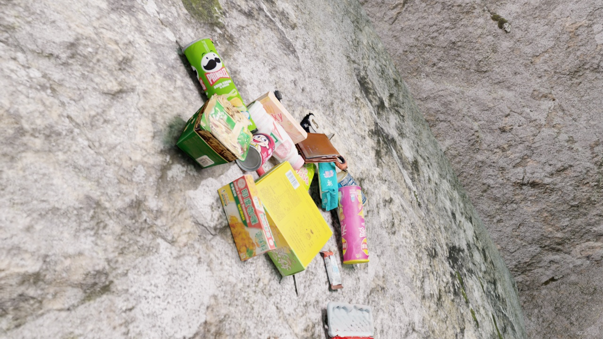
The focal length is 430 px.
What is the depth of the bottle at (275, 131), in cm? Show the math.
Opposite edges: (253, 101), (296, 169)
Real size across the view ≈ 20.1 cm
Size in pixels = √((296 - 253)² + (169 - 101)²) = 80 px
Depth = focal length · real size / size in pixels = 430 · 20.1 / 80 = 108.0 cm
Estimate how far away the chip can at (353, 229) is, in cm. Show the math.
Opposite edges: (347, 185), (356, 263)
Real size across the view ≈ 21.8 cm
Size in pixels = √((356 - 347)² + (263 - 185)²) = 79 px
Depth = focal length · real size / size in pixels = 430 · 21.8 / 79 = 118.7 cm
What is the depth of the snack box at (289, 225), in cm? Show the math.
Opposite edges: (260, 177), (308, 263)
Real size across the view ≈ 22.1 cm
Size in pixels = √((308 - 260)² + (263 - 177)²) = 98 px
Depth = focal length · real size / size in pixels = 430 · 22.1 / 98 = 97.0 cm
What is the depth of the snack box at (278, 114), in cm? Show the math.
Opposite edges: (263, 95), (302, 140)
Real size across the view ≈ 15.6 cm
Size in pixels = √((302 - 263)² + (140 - 95)²) = 60 px
Depth = focal length · real size / size in pixels = 430 · 15.6 / 60 = 111.8 cm
